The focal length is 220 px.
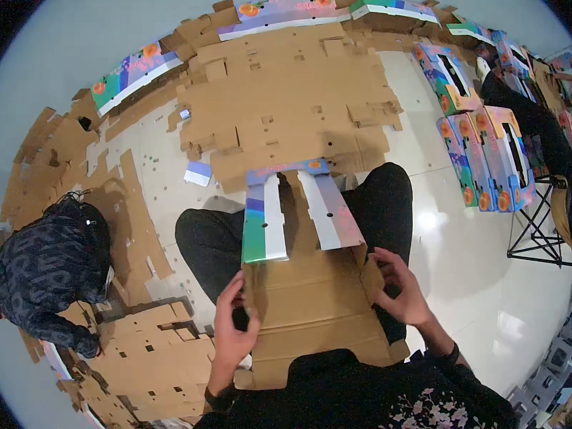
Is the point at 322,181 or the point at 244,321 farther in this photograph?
the point at 322,181

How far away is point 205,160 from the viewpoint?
0.774 metres

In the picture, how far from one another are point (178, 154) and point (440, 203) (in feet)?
3.572

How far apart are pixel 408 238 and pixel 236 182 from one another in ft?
1.916

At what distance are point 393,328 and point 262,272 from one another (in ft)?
1.072

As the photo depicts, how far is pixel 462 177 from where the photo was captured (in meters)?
0.714

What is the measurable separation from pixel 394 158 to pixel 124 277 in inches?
50.03

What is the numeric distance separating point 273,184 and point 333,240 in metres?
0.268

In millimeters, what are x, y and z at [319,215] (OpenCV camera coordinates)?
(73, 3, 475)

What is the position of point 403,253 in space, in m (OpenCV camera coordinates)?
(0.300, 0.096, 0.498)

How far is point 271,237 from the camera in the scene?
1.450 feet

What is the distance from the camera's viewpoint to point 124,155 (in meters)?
0.802

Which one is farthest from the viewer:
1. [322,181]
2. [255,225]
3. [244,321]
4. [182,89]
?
[182,89]

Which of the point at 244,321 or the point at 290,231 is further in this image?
the point at 290,231

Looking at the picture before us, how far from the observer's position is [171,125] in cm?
79.8

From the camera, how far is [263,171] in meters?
0.678

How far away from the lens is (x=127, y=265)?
2.610 ft

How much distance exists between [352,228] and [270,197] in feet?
0.730

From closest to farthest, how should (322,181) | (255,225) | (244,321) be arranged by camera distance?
(244,321) < (255,225) < (322,181)

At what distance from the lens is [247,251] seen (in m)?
0.422

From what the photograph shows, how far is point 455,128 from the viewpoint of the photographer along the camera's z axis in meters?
0.658

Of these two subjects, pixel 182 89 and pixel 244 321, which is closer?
pixel 244 321

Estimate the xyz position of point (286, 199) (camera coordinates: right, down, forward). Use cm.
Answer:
(0.1, -4.5, 68.1)
